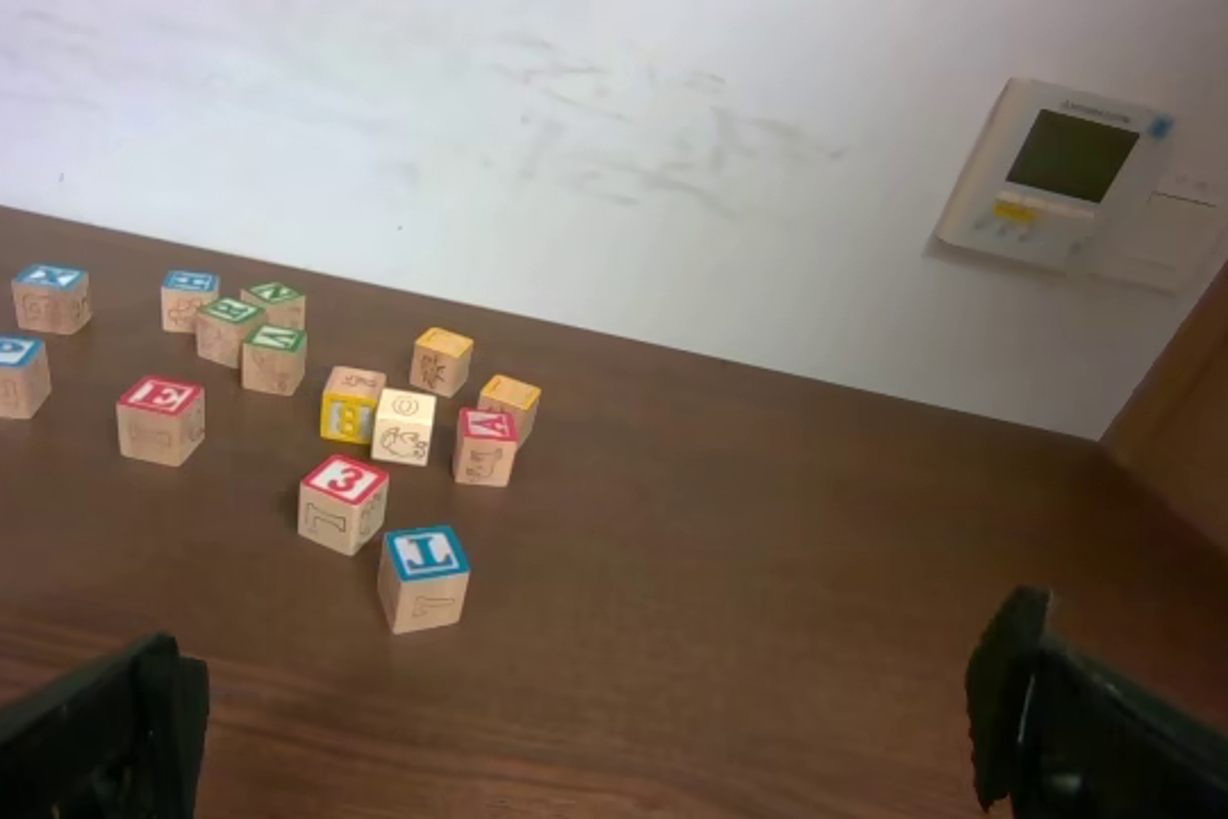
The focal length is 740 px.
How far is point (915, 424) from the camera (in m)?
0.617
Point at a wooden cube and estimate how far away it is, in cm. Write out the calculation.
Location: (160, 408)
Opposite edges: (152, 460), (168, 380)
Size in the image = √((168 − 152)² + (460 − 380)²) = 82 px
Actual size ≈ 4.0 cm
Depth = focal length × actual size / size in the image = 740 × 4.0 / 82 = 36.1 cm
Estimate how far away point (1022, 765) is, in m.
0.081
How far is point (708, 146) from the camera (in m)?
0.554
